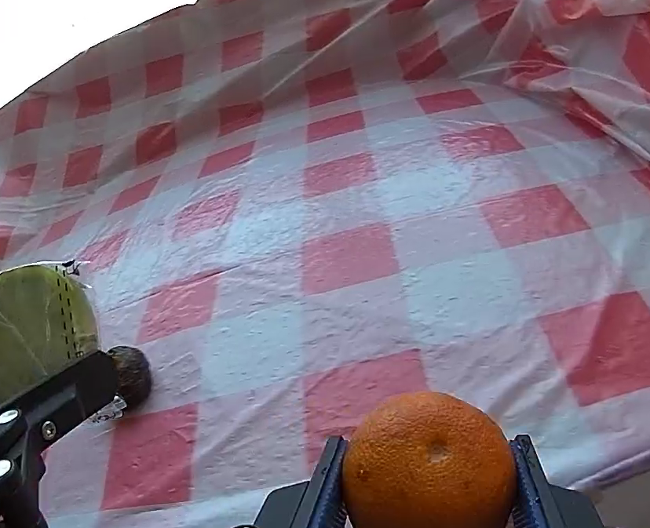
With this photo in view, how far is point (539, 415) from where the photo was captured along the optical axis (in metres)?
0.167

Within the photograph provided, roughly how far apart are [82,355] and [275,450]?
93mm

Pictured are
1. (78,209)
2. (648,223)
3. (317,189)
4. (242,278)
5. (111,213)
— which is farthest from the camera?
(78,209)

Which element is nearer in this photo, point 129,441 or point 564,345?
point 564,345

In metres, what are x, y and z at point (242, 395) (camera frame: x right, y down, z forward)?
(-0.041, 0.062, 0.225)

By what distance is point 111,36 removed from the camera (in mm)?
588

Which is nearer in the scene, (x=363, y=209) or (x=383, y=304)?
(x=383, y=304)

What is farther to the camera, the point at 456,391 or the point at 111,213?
the point at 111,213

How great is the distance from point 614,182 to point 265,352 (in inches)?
9.45

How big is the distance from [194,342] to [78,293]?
12.1cm

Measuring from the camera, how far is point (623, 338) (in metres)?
0.181

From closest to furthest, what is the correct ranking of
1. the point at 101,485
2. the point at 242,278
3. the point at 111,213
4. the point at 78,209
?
the point at 101,485 < the point at 242,278 < the point at 111,213 < the point at 78,209

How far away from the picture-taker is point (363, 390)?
206 mm

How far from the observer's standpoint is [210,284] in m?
0.308

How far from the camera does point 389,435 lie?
96mm

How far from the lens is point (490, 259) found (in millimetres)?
248

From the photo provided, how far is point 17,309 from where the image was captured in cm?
14.5

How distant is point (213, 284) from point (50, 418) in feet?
0.628

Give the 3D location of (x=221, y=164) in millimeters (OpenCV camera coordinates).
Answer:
(-105, -100, 472)

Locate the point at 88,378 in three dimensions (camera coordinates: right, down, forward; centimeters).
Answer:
(-7.7, 3.3, 13.9)

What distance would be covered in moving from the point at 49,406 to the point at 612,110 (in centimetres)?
36.0

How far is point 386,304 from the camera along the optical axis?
0.244 m

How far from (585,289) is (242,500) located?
18.6cm
